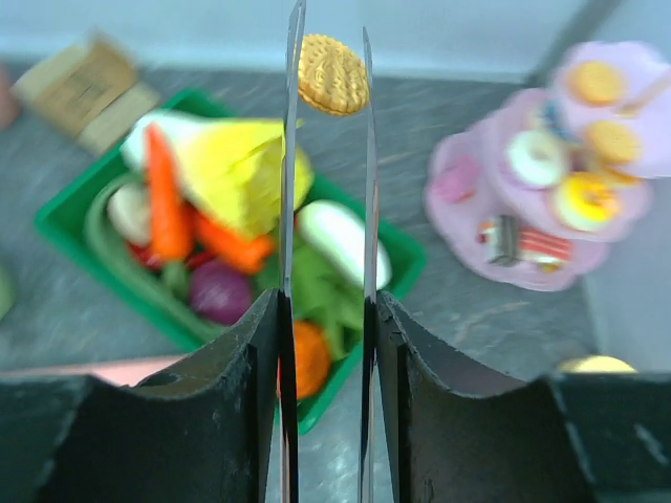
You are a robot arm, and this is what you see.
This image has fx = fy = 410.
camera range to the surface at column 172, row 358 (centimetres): 45.7
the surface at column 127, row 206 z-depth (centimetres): 45.7
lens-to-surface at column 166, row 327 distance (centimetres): 41.3
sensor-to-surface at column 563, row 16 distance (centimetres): 59.9
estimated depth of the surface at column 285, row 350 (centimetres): 13.7
